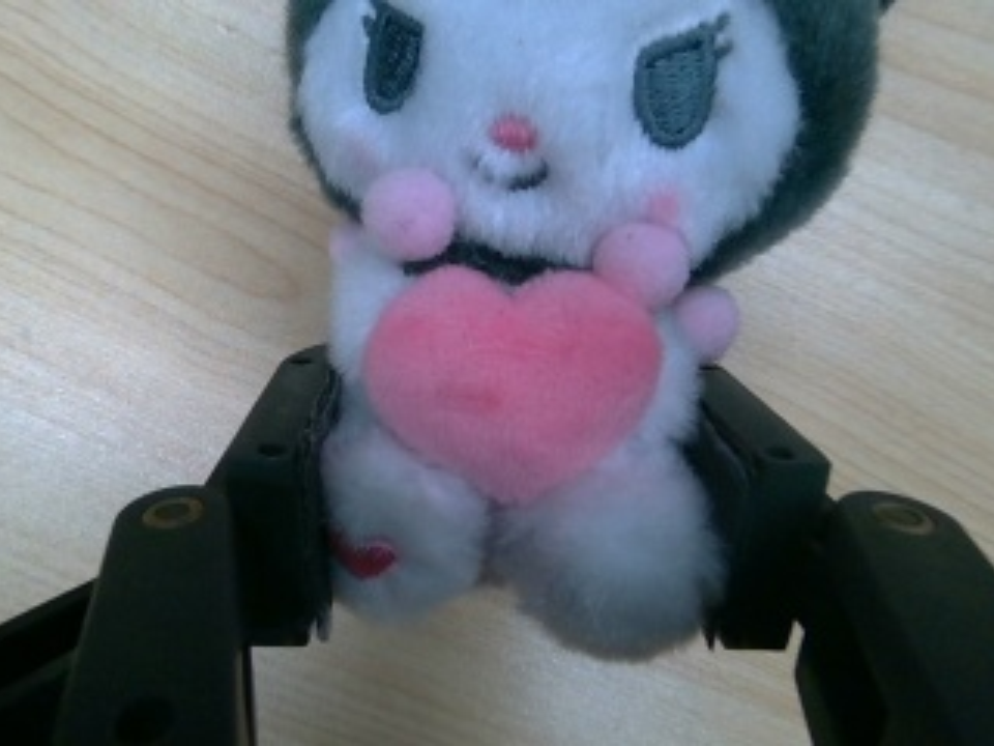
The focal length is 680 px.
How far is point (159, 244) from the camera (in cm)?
13.4
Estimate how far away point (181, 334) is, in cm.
13.5
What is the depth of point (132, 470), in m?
0.135
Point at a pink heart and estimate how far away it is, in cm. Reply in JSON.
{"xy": [510, 374], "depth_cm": 7.1}
